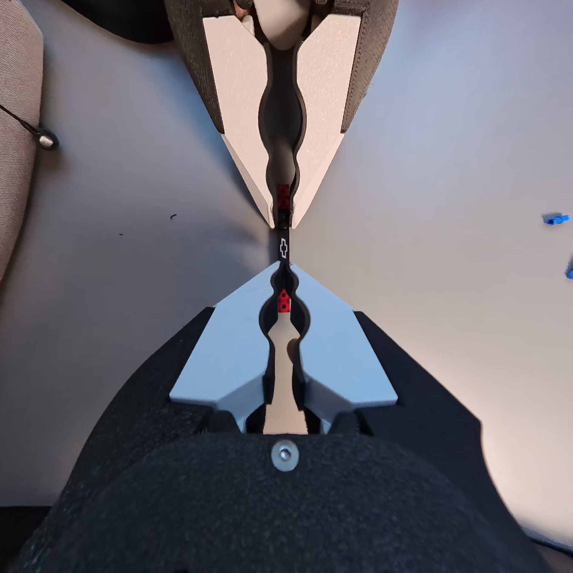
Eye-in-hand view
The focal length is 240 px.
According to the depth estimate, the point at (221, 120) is twelve centimetres from the camera.
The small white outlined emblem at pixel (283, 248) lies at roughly seventeen centimetres from the camera.
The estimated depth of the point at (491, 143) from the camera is eighteen centimetres.
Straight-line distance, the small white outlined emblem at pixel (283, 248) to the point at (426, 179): twelve centimetres.
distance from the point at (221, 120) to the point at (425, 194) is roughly fifteen centimetres
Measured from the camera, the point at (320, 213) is eighteen centimetres away.
